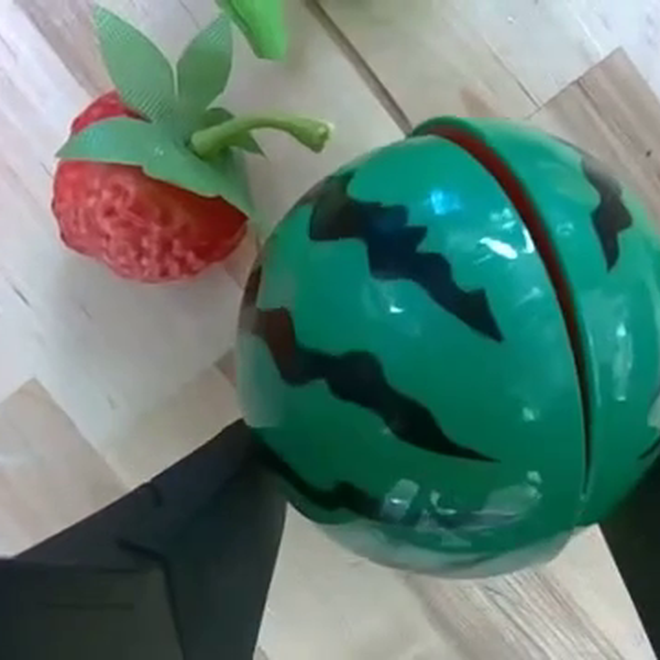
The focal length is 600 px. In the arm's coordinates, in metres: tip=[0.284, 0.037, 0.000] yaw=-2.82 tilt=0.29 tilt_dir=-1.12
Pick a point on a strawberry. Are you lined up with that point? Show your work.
Strawberry: pixel (132, 204)
Where the gripper would land: (452, 426)
Offset right in the image ≈ -0.050 m
Offset up in the image ≈ 0.038 m
Image right, in the arm's axes = (cos(yaw), sin(yaw)) = (cos(-2.82), sin(-2.82)) = (-0.949, -0.316)
Image up, in the arm's axes = (-sin(yaw), cos(yaw)) = (0.316, -0.949)
Move = offset right × image right + offset up × image up = -0.050 × (-0.949, -0.316) + 0.038 × (0.316, -0.949) = (0.059, -0.020) m
Goal = tip + move = (0.284, 0.037) + (0.059, -0.020) = (0.343, 0.017) m
Distance to move = √(0.059² + (-0.020)²) = 0.062 m
Lined up (within 0.02 m)? 0.062 ≥ 0.02, so no
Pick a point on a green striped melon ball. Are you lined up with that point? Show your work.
Green striped melon ball: pixel (444, 330)
Where the gripper would land: (452, 426)
Offset right in the image ≈ -0.003 m
Offset up in the image ≈ 0.021 m
Image right, in the arm's axes = (cos(yaw), sin(yaw)) = (cos(-2.82), sin(-2.82)) = (-0.949, -0.316)
Image up, in the arm's axes = (-sin(yaw), cos(yaw)) = (0.316, -0.949)
Move = offset right × image right + offset up × image up = -0.003 × (-0.949, -0.316) + 0.021 × (0.316, -0.949) = (0.009, -0.019) m
Goal = tip + move = (0.284, 0.037) + (0.009, -0.019) = (0.293, 0.018) m
Distance to move = √(0.009² + (-0.019)²) = 0.021 m
Lined up (within 0.02 m)? 0.021 ≥ 0.02, so no
